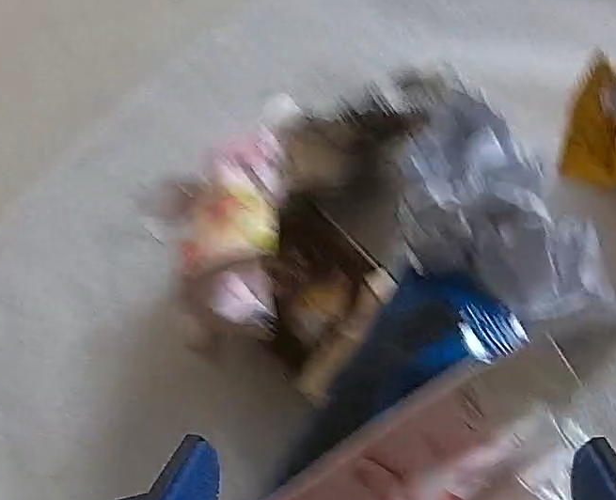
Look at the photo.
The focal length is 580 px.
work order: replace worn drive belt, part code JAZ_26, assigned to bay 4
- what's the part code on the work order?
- the part code is JAZ_26.
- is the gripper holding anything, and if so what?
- can't tell for sure, it's too blurry
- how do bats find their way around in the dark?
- many bats use echolocation, making high-pitched calls and listening for the echoes.
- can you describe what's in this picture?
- a blurry shot of a jumbled pile of stuff on a pale surface, including something shiny and blue, something crumpled and grey, and a pinkish flat item, with an orange-yellow thing off to the right and blue gripper tips at the bottom.
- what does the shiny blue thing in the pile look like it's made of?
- shiny plastic or foil
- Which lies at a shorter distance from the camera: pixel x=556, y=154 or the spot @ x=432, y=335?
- the spot @ x=432, y=335
